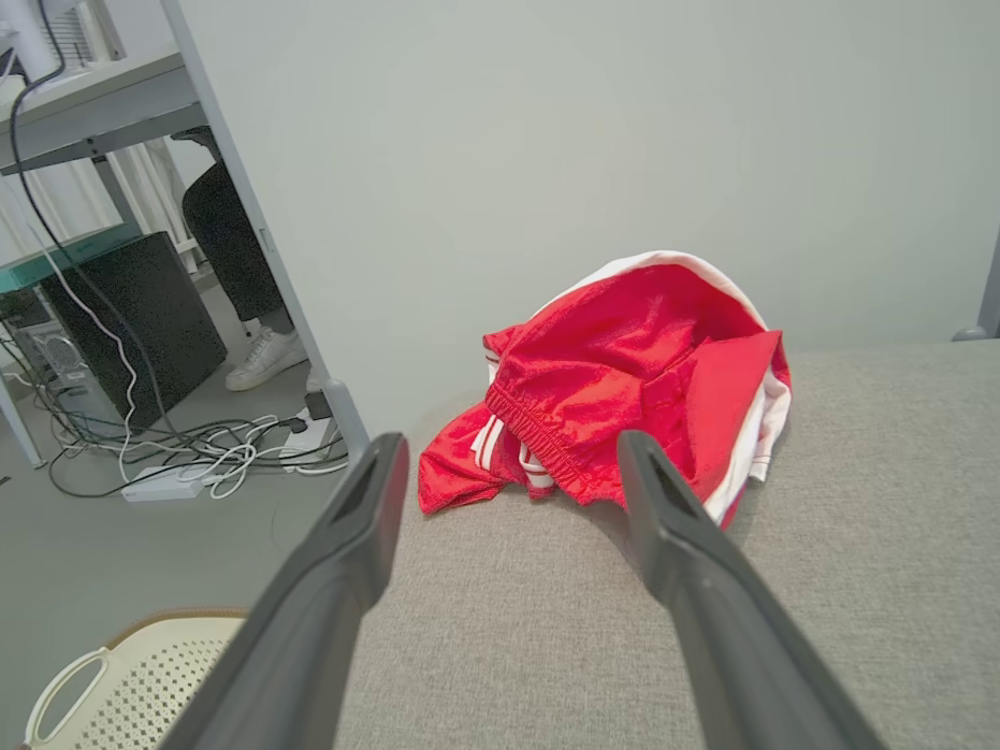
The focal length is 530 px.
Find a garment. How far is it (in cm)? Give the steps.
Position in the image: (622, 388)
Endpoints: (602, 501), (612, 262)
Span in the image = √((612 − 602)² + (501 − 262)²) = 239 px
Physical span ≈ 14.6 cm
Distance from the camera = focal length × physical span ÷ span in the image = 530 × 14.6 ÷ 239 = 32.4 cm
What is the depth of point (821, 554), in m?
0.26
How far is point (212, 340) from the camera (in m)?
1.76
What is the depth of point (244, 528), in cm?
101.9
